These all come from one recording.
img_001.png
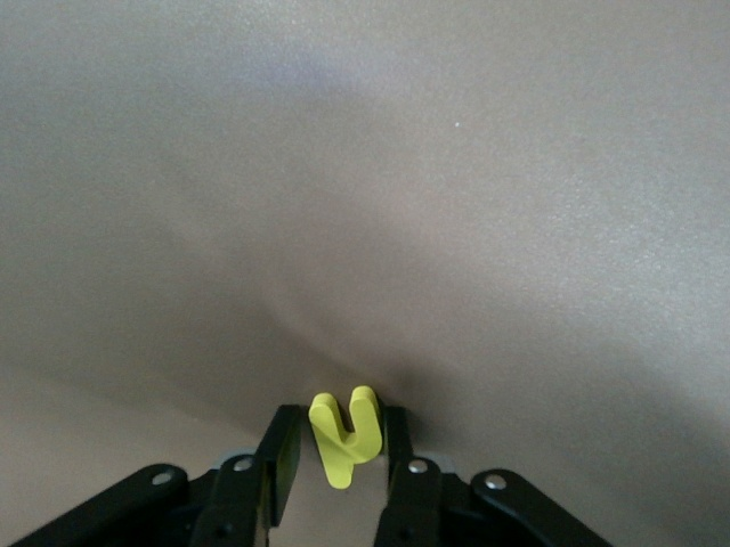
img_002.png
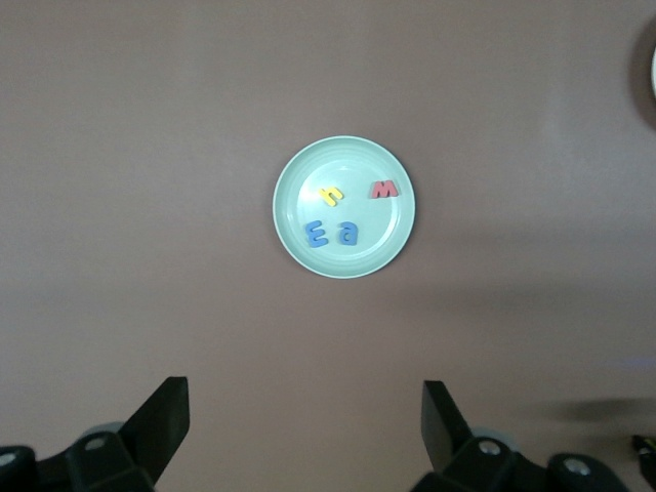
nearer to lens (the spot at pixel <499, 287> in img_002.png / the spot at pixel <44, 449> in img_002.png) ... spot at pixel <499, 287> in img_002.png
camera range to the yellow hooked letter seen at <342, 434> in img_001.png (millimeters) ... 153
